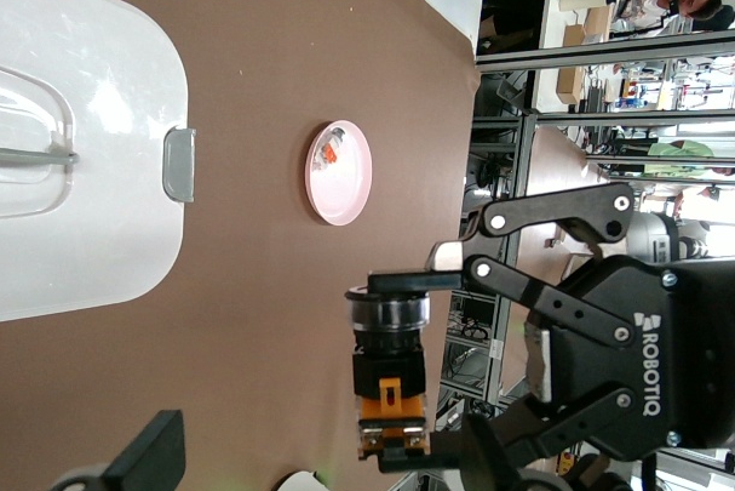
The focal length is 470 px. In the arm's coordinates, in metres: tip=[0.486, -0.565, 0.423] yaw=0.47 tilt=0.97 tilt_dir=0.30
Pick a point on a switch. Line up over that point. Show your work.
Switch: pixel (389, 376)
Going straight down, the gripper lands at: (5, 303)
Gap right in the picture: about 0.036 m
Gap up in the picture: about 0.010 m (measured in the arm's xy plane; from this camera angle, the point appears below the landing spot)
Picture right, in the arm's axes = (cos(yaw), sin(yaw)) = (cos(0.47), sin(0.47)) = (0.892, 0.453)
Picture up, in the arm's axes = (-sin(yaw), cos(yaw)) = (-0.453, 0.892)
Move = gap right * picture right + gap up * picture up = 0.036 * (0.892, 0.453) + 0.010 * (-0.453, 0.892) = (0.028, 0.025) m
New position = tip + move = (0.486, -0.565) + (0.028, 0.025) = (0.514, -0.540) m
Length of the move = sqrt(0.028^2 + 0.025^2) = 0.038 m
Lined up to begin with (within 0.02 m)? 0.038 >= 0.02, so no
